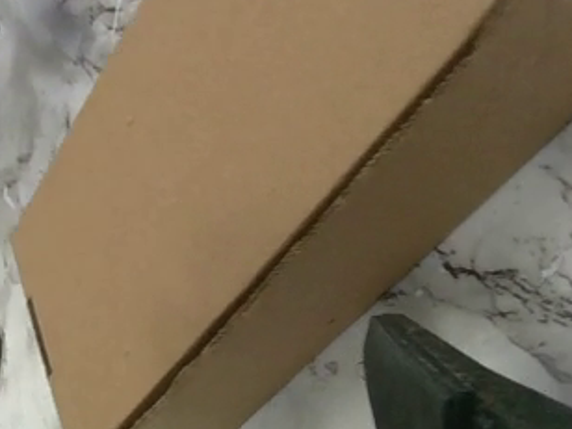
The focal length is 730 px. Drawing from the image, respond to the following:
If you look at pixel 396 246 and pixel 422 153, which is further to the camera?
pixel 396 246

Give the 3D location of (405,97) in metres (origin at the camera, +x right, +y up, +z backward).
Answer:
(0.021, 0.021, -0.136)

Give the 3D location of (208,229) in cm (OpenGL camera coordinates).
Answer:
(-1.9, -0.4, -17.5)

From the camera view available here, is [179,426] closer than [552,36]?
No

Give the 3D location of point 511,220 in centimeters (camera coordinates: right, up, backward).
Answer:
(5.2, -0.1, -17.7)

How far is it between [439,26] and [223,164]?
62mm

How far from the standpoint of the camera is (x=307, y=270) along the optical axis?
0.165 m

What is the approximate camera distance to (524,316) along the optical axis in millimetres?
172

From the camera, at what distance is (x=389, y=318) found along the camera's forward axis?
0.141m

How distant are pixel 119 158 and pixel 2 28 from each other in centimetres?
25.7

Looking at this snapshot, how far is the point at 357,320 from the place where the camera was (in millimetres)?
208

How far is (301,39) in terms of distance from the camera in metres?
0.156

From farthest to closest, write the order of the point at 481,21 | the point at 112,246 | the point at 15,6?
1. the point at 15,6
2. the point at 112,246
3. the point at 481,21

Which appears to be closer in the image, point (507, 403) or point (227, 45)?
point (507, 403)

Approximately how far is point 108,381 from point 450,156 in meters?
0.113

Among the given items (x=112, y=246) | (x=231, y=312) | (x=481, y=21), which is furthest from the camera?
(x=112, y=246)

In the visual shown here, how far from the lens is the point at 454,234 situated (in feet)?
0.615

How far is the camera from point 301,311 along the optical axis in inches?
7.17

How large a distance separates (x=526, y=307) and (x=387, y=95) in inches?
2.57

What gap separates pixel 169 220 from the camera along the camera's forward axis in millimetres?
186

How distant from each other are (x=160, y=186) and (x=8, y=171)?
236 millimetres

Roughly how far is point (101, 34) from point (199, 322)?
0.197 meters

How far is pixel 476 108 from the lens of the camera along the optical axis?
14.3cm
